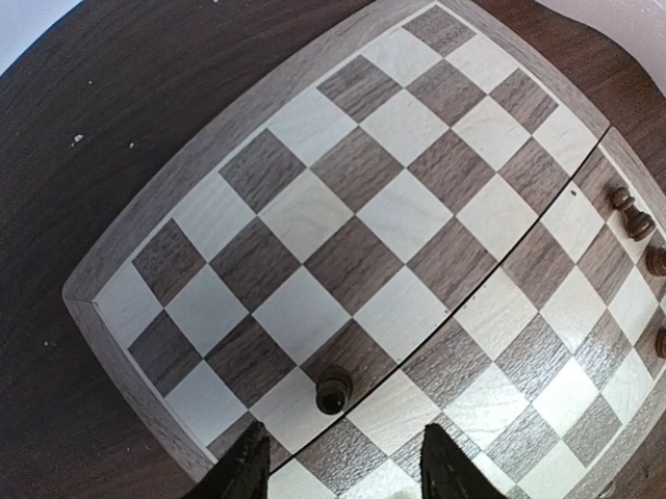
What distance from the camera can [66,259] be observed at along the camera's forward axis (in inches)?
6.99

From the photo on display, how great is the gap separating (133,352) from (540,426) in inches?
7.74

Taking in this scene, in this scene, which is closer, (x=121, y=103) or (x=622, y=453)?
(x=622, y=453)

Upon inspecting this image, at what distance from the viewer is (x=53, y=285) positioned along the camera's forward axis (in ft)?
0.578

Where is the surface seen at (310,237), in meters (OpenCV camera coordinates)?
(-0.014, -0.009, 0.147)

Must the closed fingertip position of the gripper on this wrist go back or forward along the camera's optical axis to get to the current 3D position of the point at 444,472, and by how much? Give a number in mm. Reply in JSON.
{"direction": "back", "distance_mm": 24}

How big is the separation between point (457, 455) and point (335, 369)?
0.235 ft

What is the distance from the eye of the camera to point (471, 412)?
13.6cm

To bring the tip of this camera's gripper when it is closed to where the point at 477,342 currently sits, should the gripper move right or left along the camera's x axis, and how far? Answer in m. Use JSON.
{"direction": "right", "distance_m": 0.056}

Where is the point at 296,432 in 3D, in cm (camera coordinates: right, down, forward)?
(-2.0, 7.5, 13.8)

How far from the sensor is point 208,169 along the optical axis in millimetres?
153

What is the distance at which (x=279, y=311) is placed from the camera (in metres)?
0.144

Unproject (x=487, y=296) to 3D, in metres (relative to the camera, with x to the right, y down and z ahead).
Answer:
(0.062, 0.016, 0.141)

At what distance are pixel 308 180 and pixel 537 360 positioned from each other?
0.131 meters

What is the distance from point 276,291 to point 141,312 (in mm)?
69

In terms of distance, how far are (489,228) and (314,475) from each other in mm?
134

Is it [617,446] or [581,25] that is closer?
[617,446]

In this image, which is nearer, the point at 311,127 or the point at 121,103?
the point at 311,127

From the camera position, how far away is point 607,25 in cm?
17.4

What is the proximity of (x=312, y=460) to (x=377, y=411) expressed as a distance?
1.44 inches

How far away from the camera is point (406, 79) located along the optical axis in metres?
0.154

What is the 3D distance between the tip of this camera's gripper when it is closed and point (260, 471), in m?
0.026

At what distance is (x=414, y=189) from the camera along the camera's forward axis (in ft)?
0.484

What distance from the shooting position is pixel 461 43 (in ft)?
0.512

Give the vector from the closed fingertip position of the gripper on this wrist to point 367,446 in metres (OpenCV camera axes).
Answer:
(0.010, 0.027, 0.043)
